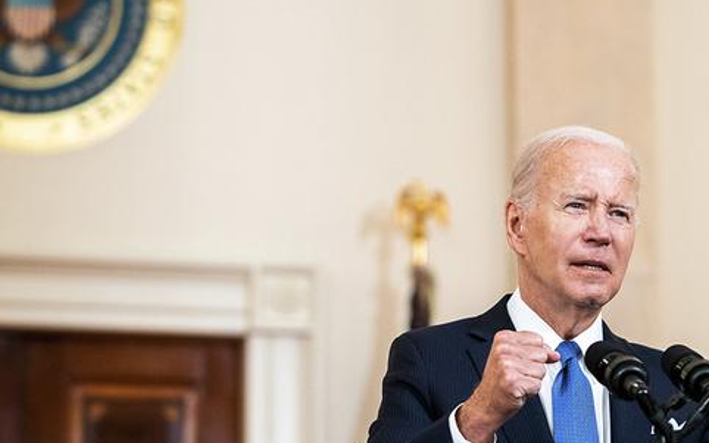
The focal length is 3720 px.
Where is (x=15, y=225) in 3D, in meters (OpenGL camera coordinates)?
(-1.27, -0.02, -13.99)

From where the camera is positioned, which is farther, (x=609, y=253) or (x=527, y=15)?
(x=527, y=15)

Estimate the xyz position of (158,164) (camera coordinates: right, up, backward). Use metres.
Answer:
(-0.75, 0.22, -14.32)

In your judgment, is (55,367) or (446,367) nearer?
(446,367)

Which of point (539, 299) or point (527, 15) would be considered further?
point (527, 15)

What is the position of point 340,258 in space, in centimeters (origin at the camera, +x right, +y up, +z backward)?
(-5, -14, -1442)

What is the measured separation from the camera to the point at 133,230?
1417 cm

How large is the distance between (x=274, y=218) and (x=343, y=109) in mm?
545

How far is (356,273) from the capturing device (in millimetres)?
14443

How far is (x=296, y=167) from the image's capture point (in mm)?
14493

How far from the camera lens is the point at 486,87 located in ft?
48.8

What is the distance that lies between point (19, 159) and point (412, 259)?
5.05 ft

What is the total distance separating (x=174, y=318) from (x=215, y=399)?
0.42 meters

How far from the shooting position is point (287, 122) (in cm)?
1454

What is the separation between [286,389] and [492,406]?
29.6 ft

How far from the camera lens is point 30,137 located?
14.2 meters

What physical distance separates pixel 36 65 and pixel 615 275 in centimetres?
821

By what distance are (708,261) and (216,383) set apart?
2062 mm

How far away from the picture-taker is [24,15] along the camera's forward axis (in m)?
14.5

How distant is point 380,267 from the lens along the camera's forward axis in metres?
14.5

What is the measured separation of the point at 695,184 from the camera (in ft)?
49.4
